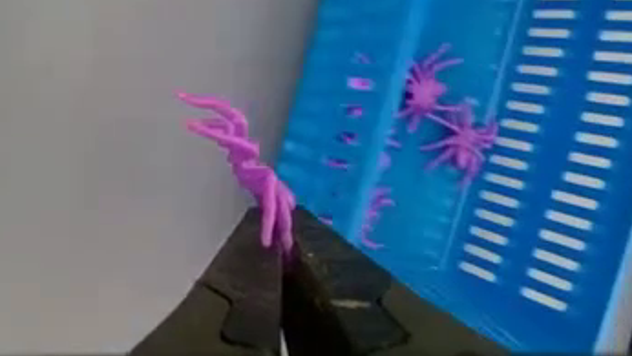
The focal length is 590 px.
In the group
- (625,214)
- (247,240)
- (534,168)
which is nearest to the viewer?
(247,240)

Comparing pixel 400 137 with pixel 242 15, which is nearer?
pixel 242 15

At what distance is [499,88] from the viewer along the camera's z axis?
236mm

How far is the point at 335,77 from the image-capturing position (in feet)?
0.534

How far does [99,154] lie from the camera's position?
15.9 centimetres

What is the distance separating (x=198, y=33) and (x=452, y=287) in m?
0.133

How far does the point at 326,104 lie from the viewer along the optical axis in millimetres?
164

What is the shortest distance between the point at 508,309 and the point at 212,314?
0.176 m

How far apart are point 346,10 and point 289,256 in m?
0.098

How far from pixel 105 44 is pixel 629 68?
16.6cm

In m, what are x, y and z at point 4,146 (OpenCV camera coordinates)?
(-0.081, -0.008, 0.144)

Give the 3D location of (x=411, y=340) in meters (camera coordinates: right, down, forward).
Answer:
(0.009, 0.017, 0.065)

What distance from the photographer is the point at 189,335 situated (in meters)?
0.062

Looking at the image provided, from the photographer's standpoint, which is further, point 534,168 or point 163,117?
point 534,168

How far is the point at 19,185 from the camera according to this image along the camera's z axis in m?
0.148

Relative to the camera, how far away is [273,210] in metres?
0.100

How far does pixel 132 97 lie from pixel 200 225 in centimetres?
4.5

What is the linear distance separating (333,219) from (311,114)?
0.037 meters

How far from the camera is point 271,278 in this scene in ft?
0.254

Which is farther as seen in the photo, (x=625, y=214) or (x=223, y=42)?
(x=625, y=214)

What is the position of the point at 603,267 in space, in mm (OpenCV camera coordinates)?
(89, 28, 207)

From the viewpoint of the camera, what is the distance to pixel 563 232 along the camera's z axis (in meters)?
0.216

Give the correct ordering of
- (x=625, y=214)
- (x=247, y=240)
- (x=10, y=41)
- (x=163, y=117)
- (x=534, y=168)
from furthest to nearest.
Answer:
(x=534, y=168) → (x=625, y=214) → (x=163, y=117) → (x=10, y=41) → (x=247, y=240)
